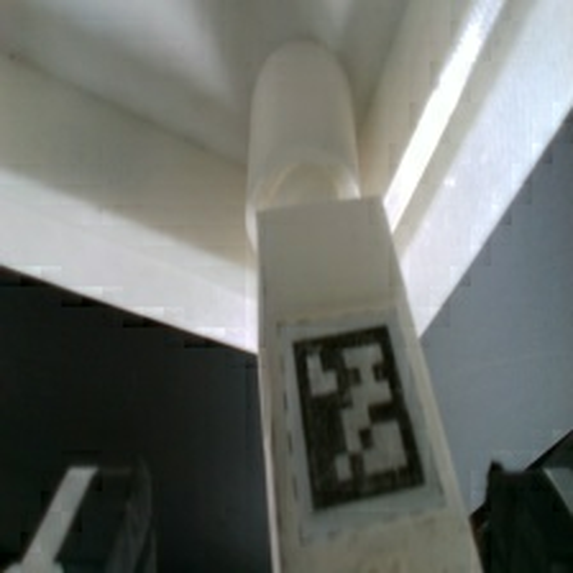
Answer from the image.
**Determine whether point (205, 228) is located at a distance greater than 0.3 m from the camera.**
no

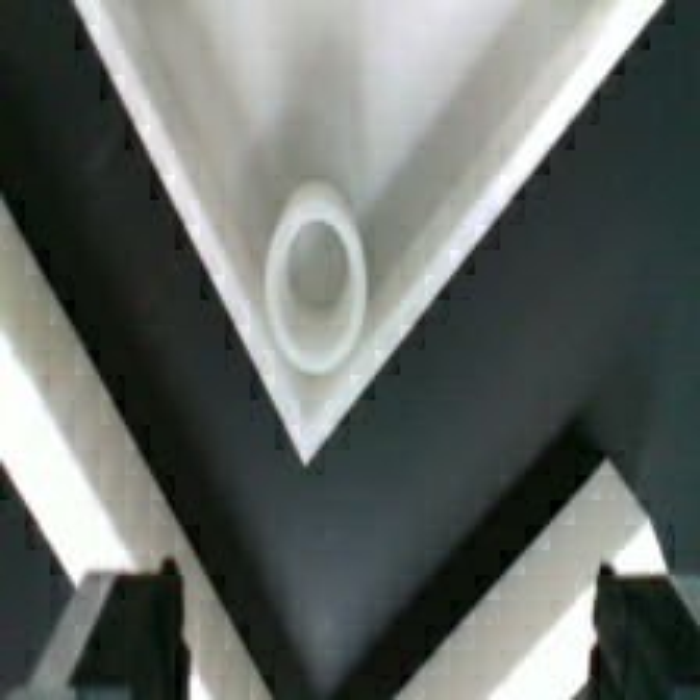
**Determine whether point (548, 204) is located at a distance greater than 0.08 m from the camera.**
yes

